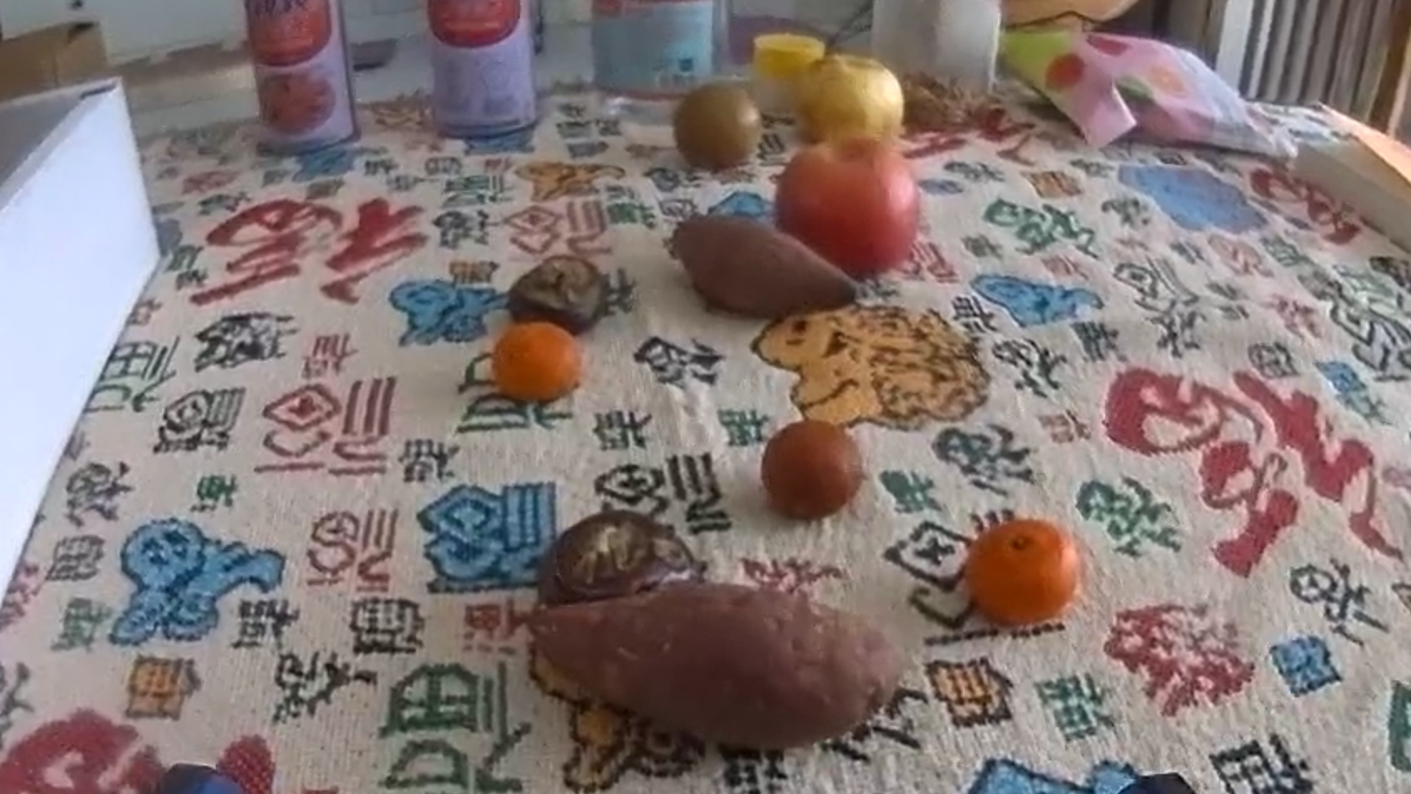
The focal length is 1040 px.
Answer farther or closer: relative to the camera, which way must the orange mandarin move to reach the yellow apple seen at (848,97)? farther
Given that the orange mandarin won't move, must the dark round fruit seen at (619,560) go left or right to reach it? right
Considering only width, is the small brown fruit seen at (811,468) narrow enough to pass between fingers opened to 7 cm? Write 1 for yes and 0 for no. 1
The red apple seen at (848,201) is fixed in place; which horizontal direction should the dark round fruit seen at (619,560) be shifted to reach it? right
